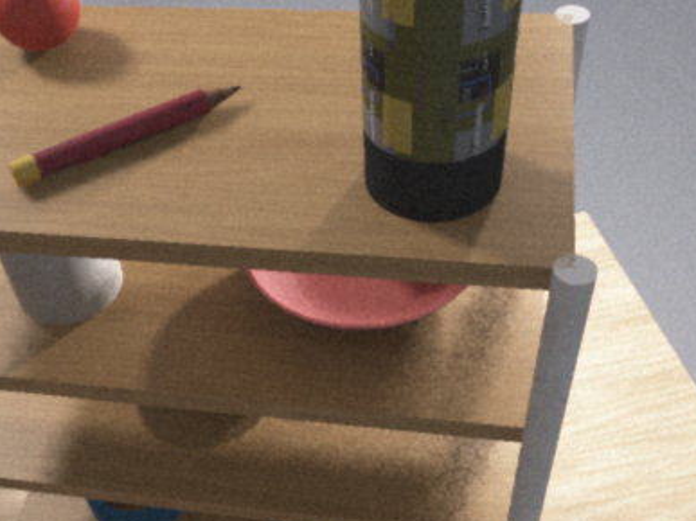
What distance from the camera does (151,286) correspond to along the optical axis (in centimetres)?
67.6

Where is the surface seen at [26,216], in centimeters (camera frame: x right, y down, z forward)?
(-18.4, -2.5, 52.5)

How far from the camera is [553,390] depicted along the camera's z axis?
0.529 meters

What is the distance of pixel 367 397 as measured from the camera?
1.954 ft

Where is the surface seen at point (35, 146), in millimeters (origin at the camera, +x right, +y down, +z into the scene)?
(-193, -70, 572)

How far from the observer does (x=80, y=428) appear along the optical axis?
754 millimetres

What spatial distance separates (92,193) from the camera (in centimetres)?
53.7

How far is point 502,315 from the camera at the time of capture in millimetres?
642

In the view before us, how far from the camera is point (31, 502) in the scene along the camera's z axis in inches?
33.93

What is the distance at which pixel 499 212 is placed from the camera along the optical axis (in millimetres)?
510
